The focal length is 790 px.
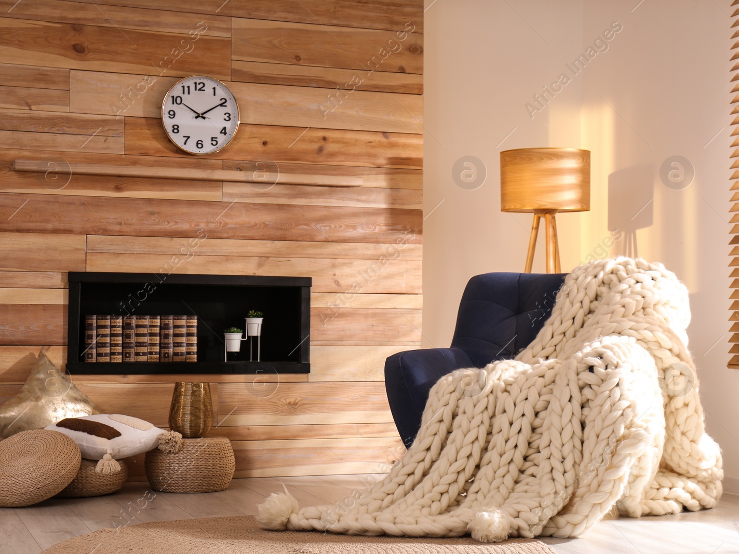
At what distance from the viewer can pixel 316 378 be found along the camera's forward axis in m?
3.57

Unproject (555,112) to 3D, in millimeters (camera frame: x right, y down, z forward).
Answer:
(1027, -903, 4349)

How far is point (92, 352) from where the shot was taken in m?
3.35

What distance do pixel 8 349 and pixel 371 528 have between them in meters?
1.95

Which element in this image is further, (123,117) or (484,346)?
(123,117)

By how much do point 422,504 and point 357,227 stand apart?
1.80 metres

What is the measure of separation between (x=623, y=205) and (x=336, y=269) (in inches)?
59.8

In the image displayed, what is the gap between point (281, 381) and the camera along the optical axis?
3.53m

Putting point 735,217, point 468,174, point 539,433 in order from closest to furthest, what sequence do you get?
point 539,433, point 735,217, point 468,174

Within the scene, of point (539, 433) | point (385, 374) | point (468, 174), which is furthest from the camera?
point (468, 174)

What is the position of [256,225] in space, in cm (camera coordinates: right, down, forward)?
(-51, -23, 353)

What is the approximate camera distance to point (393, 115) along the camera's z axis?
12.3ft

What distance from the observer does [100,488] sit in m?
2.92

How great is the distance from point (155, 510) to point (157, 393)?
80 centimetres

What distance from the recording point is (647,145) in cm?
380

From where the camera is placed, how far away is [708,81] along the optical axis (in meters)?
3.38

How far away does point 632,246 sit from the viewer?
3.90 metres

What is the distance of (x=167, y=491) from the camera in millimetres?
3072

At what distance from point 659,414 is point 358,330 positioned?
1696 millimetres

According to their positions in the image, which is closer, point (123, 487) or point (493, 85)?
point (123, 487)

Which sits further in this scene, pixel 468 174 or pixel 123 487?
pixel 468 174

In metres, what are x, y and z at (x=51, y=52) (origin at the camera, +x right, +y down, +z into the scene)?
(-1.34, -0.95, 3.32)

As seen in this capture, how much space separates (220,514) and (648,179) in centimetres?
251
